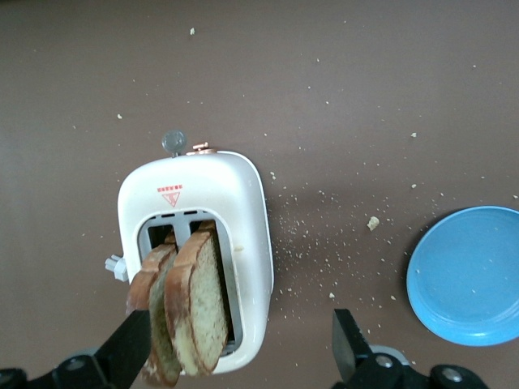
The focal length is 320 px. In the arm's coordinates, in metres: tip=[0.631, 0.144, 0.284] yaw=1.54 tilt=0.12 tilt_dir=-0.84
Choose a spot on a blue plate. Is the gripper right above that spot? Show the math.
Blue plate: pixel (465, 275)
Going straight down, the gripper lands at: (272, 207)
Gap right in the image ≈ 0.272 m
Gap up in the image ≈ -0.097 m
Image right, in the arm's axes = (cos(yaw), sin(yaw)) = (cos(1.54), sin(1.54)) = (0.031, 1.000)
Image up, in the arm's axes = (-sin(yaw), cos(yaw)) = (-1.000, 0.031)
Move = gap right × image right + gap up × image up = 0.272 × (0.031, 1.000) + (-0.097) × (-1.000, 0.031) = (0.105, 0.269) m
New position = tip + move = (0.631, 0.144) + (0.105, 0.269) = (0.736, 0.413) m
Distance to move = √(0.105² + 0.269²) = 0.289 m
Lined up (within 0.02 m)? 0.289 ≥ 0.02, so no
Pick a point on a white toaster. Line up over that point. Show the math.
White toaster: pixel (198, 198)
Going straight down, the gripper lands at: (272, 207)
Gap right in the image ≈ -0.058 m
Gap up in the image ≈ 0.040 m
Image right, in the arm's axes = (cos(yaw), sin(yaw)) = (cos(1.54), sin(1.54)) = (0.031, 1.000)
Image up, in the arm's axes = (-sin(yaw), cos(yaw)) = (-1.000, 0.031)
Move = gap right × image right + gap up × image up = -0.058 × (0.031, 1.000) + 0.040 × (-1.000, 0.031) = (-0.042, -0.057) m
New position = tip + move = (0.631, 0.144) + (-0.042, -0.057) = (0.589, 0.087) m
Distance to move = √((-0.042)² + (-0.057)²) = 0.071 m
Lined up already (within 0.02 m)? 0.071 ≥ 0.02, so no
